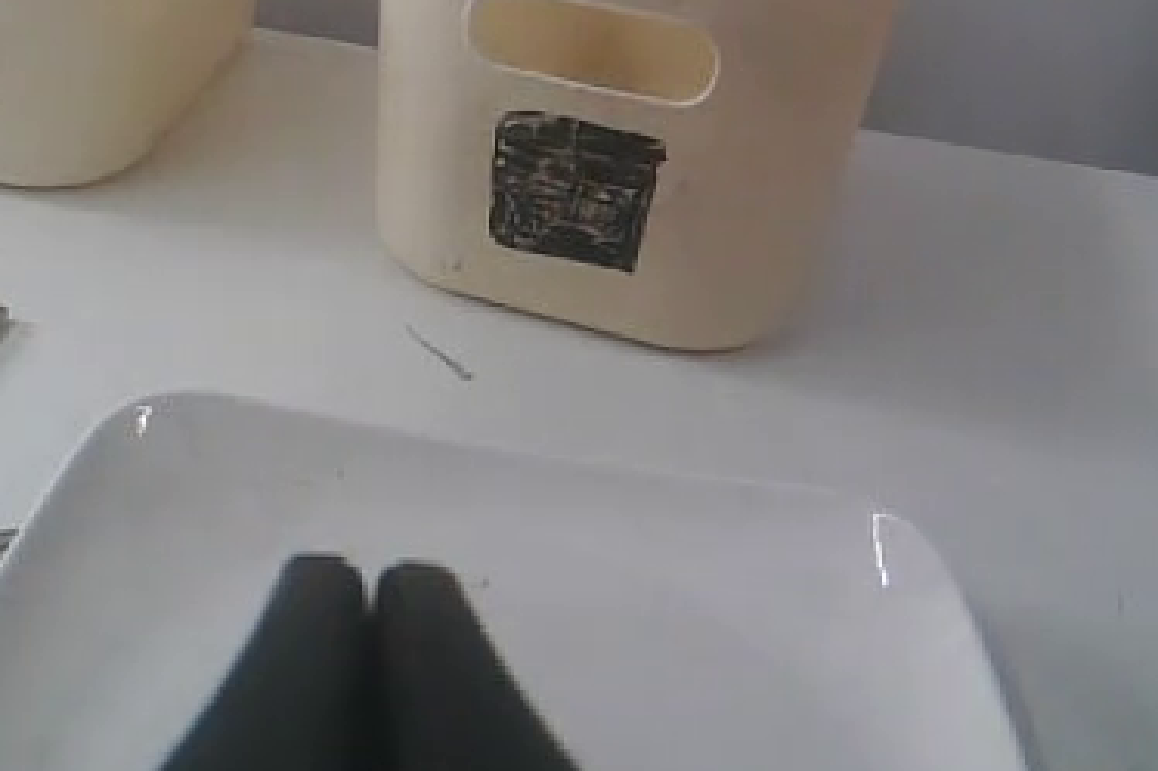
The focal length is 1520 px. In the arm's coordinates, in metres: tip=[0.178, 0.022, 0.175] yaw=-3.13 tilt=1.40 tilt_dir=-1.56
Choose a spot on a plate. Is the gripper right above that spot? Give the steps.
Plate: at (753, 657)
Going straight down, the gripper lands: below the picture
Gap right in the picture ≈ 0.106 m
Gap up in the picture ≈ 0.192 m
Picture right, in the arm's axes = (cos(yaw), sin(yaw)) = (cos(-3.13), sin(-3.13)) = (-1.000, -0.012)
Picture up, in the arm's axes = (-sin(yaw), cos(yaw)) = (0.012, -1.000)
Move = gap right × picture right + gap up × picture up = 0.106 × (-1.000, -0.012) + 0.192 × (0.012, -1.000) = (-0.104, -0.193) m
New position = tip + move = (0.178, 0.022) + (-0.104, -0.193) = (0.074, -0.171) m
Length of the move = √((-0.104)² + (-0.193)²) = 0.219 m
Lined up (within 0.02 m)? 0.219 ≥ 0.02, so no
